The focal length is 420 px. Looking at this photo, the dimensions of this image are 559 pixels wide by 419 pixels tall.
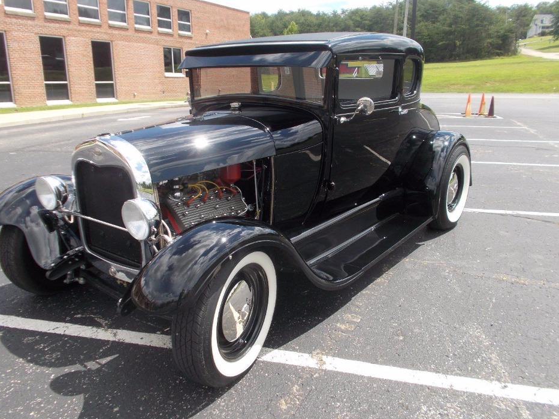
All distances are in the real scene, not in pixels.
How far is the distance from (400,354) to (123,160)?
6.30ft

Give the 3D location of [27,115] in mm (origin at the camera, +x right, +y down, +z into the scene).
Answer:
(-8849, -3315, 14877)

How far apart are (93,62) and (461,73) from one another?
2974 centimetres

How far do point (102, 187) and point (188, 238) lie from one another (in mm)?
802

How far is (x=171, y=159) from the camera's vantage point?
7.71ft

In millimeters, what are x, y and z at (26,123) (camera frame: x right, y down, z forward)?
(-7927, -2712, 13267)

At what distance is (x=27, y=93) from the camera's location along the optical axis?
17.7 metres

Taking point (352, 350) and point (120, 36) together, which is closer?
point (352, 350)

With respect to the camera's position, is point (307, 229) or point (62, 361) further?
point (307, 229)

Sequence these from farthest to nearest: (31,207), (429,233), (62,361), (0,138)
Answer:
(0,138)
(429,233)
(31,207)
(62,361)

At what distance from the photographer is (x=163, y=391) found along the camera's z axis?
219 cm

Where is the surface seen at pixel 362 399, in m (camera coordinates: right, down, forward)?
(0.42, 0.96, 2.12)

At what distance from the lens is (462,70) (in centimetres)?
3890

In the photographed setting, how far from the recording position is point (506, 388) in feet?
7.14

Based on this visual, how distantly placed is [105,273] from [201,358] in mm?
1065

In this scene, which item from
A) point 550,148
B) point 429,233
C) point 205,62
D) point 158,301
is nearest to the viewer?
point 158,301

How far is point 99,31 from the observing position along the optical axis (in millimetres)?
19954

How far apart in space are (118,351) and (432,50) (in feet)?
235

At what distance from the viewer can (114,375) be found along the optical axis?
7.58 feet

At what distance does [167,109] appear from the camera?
17.8 m

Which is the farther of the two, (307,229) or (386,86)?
(386,86)

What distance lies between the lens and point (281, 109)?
3098 millimetres

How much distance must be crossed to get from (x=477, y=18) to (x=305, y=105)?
238ft
